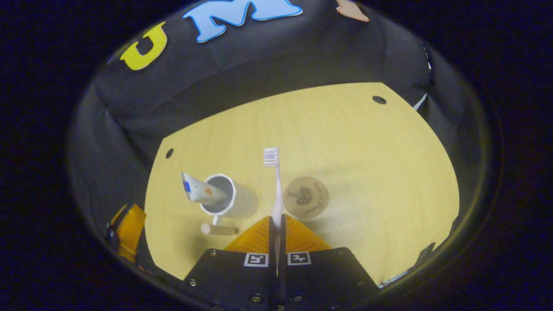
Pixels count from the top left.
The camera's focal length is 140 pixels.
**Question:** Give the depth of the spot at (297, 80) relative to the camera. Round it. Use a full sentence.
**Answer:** Looking through the camera, the spot at (297, 80) is about 43 centimeters away.

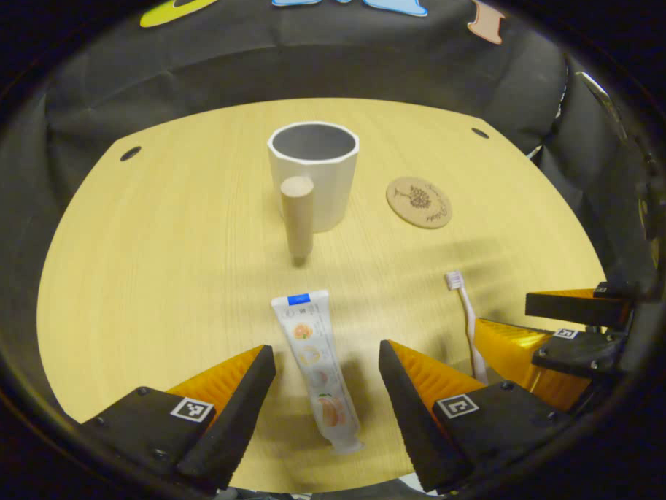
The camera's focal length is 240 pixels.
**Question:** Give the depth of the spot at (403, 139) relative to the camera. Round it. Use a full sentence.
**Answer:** Looking through the camera, the spot at (403, 139) is about 41 centimeters away.

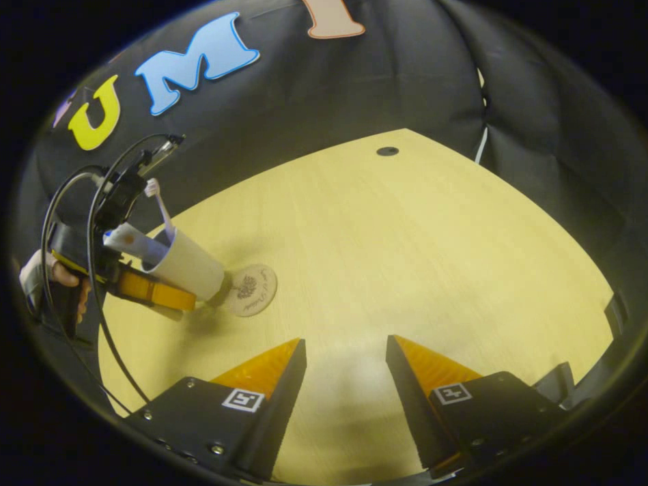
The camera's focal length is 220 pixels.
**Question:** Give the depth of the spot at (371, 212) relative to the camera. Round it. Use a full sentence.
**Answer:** Looking through the camera, the spot at (371, 212) is about 36 centimeters away.

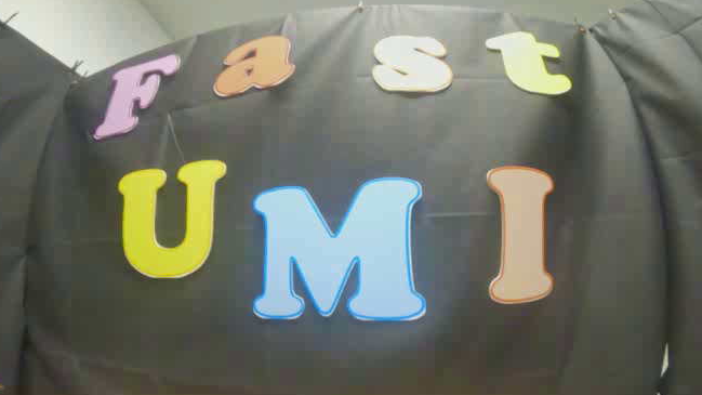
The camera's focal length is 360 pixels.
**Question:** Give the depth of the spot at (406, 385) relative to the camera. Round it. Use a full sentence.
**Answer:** Looking through the camera, the spot at (406, 385) is about 58 centimeters away.

